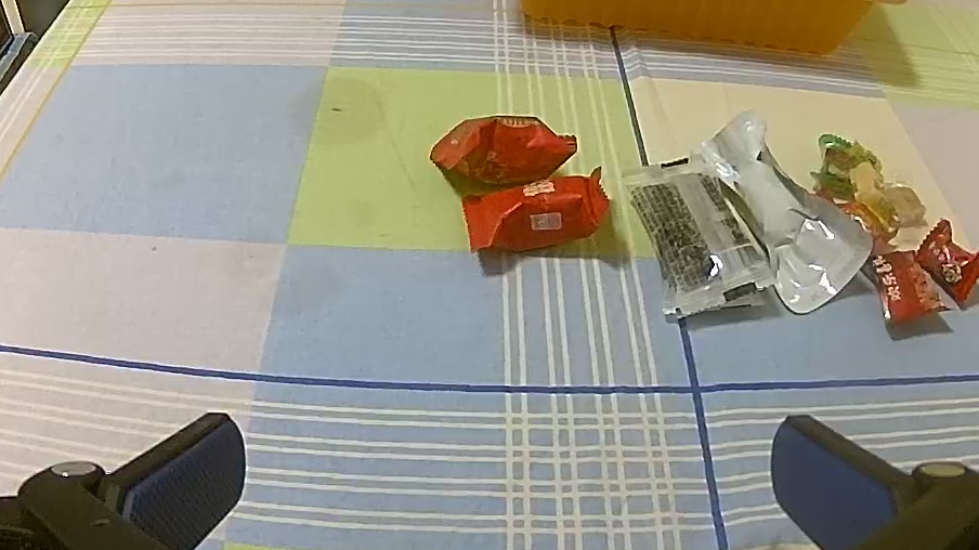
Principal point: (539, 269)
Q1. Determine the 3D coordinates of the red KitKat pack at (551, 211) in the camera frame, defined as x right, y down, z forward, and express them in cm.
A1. (1.8, -0.7, 35.7)

